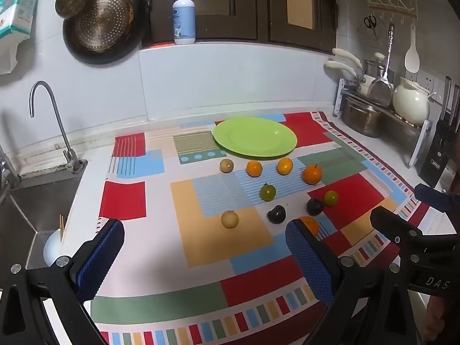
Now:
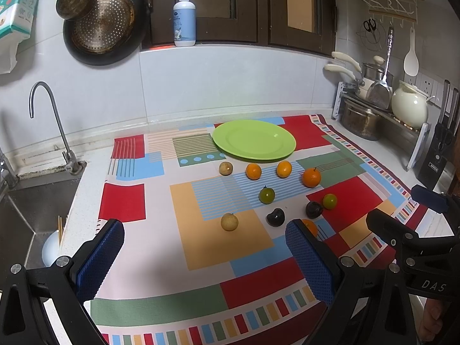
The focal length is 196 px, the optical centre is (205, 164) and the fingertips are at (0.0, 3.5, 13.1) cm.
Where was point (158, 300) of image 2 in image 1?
[158, 298]
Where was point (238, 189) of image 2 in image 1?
[239, 186]
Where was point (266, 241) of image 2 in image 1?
[266, 238]
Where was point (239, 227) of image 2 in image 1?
[239, 224]
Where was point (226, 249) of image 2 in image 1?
[227, 246]
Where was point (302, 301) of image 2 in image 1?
[302, 299]
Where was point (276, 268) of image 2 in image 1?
[276, 265]
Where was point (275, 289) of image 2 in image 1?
[275, 287]
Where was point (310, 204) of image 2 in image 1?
[311, 201]
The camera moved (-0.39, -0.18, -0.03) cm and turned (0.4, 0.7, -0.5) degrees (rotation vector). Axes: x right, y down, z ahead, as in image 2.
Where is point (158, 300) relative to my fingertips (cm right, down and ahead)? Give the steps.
Same point in image 1: (158, 298)
Lens distortion: too large to triangulate
Depth by eye ≈ 19.3 cm
Right of the camera ≈ -5.7 cm
Down from the camera ≈ 16.7 cm
Offset = (right, down, depth) - fingertips = (-5.7, 16.7, 19.3) - (0.0, 3.5, 13.1) = (-5.7, 13.2, 6.2) cm
Would the fingertips close on that exact spot? no
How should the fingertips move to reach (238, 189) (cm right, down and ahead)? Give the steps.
Same point in image 1: (239, 186)
Lens distortion: small
Without the rotation = (239, 186) rotated by (-0.4, -0.7, 0.5) degrees = (236, 188)
Disparity in x = 236 - 238 = -2 px, too small to triangulate
Depth by eye ≈ 36.2 cm
Right of the camera ≈ 6.3 cm
Down from the camera ≈ 4.6 cm
Offset = (right, down, depth) - fingertips = (6.3, 4.6, 36.2) - (0.0, 3.5, 13.1) = (6.3, 1.1, 23.1) cm
Would the fingertips close on that exact spot? no
